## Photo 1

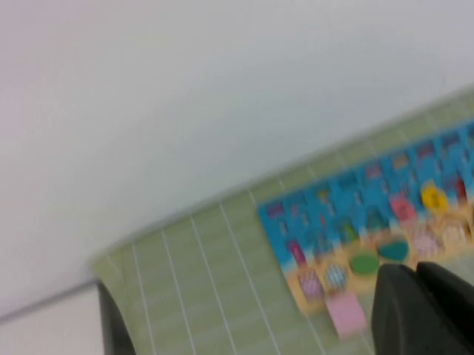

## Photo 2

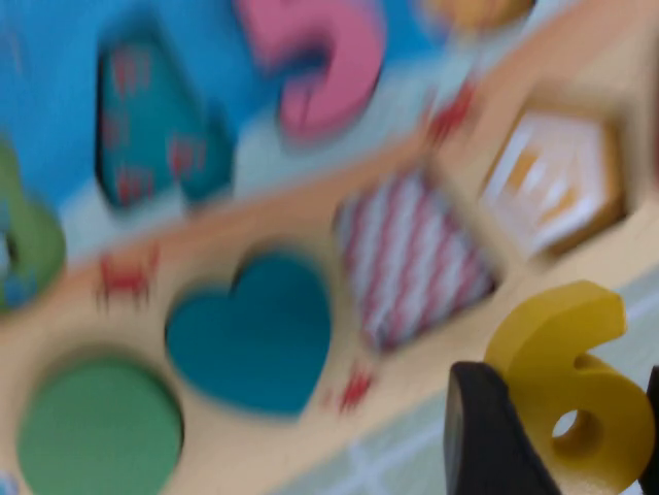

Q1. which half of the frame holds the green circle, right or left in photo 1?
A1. Right.

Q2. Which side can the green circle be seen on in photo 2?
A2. Left.

